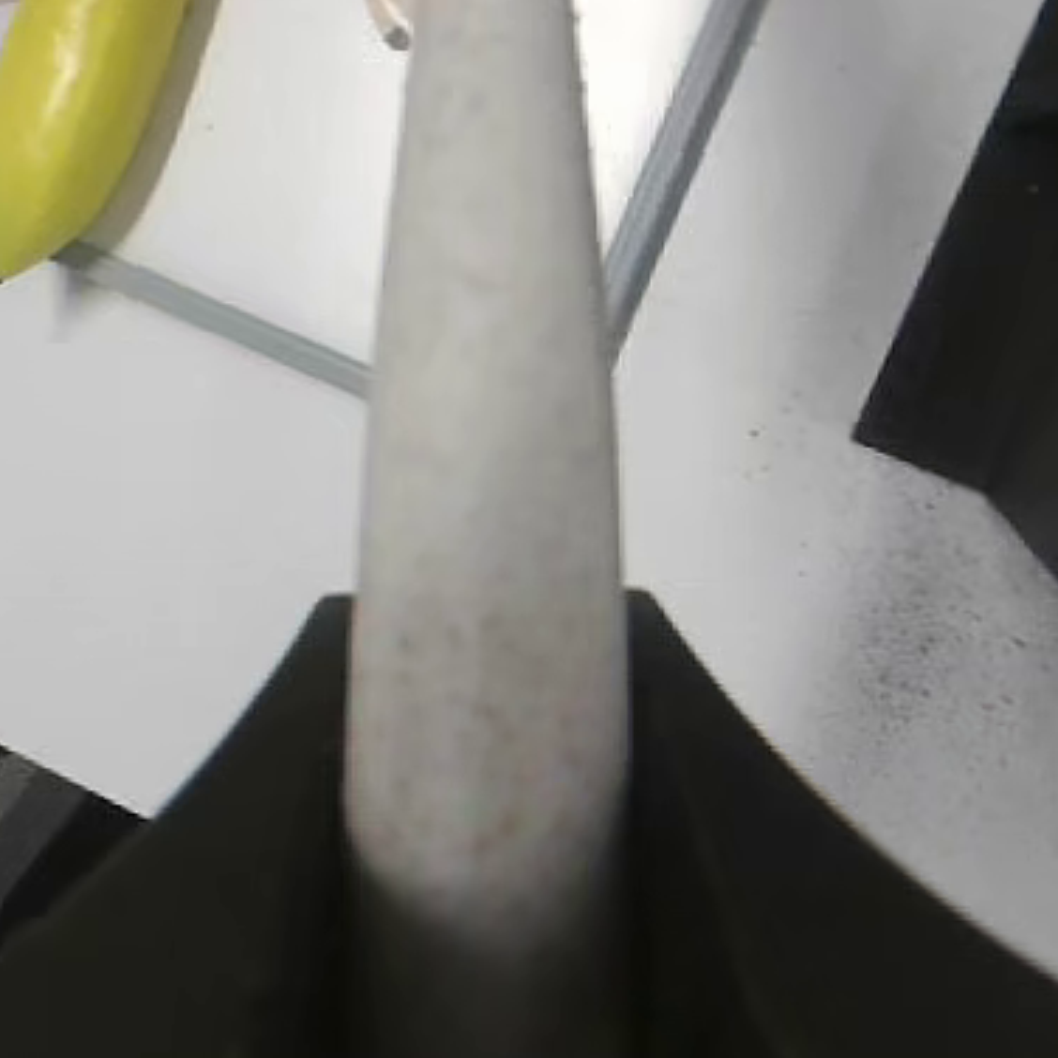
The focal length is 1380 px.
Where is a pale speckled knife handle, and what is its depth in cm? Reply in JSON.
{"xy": [488, 704], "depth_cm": 8.6}
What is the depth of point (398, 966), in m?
0.084
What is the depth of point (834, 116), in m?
0.304
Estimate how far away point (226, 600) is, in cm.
35.0
